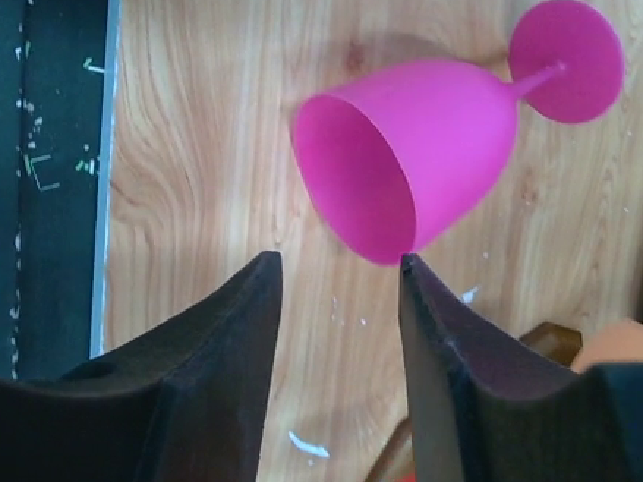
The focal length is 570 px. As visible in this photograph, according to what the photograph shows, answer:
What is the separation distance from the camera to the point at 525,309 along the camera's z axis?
407 millimetres

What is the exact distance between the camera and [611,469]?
1.31 inches

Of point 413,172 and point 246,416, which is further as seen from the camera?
point 413,172

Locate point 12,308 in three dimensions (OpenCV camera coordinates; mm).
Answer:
(-117, 25, 228)

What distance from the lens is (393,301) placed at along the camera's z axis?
33.4cm

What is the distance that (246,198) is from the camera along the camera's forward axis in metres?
0.269

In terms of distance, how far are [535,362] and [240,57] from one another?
21.0 centimetres

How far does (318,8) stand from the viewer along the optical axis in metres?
0.266

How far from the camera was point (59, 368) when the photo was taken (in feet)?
0.804

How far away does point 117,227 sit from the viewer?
241 mm

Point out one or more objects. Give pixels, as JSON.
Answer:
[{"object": "pink glass", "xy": [441, 154]}]

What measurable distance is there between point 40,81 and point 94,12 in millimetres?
36

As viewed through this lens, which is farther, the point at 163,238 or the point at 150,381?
the point at 163,238

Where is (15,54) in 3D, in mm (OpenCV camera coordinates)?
(-109, -66, 204)

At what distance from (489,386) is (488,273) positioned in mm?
326

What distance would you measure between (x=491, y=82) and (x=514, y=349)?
206mm

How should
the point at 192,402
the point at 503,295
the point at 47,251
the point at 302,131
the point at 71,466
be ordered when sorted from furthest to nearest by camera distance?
the point at 503,295 → the point at 302,131 → the point at 47,251 → the point at 192,402 → the point at 71,466

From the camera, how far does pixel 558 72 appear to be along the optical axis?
1.024 feet
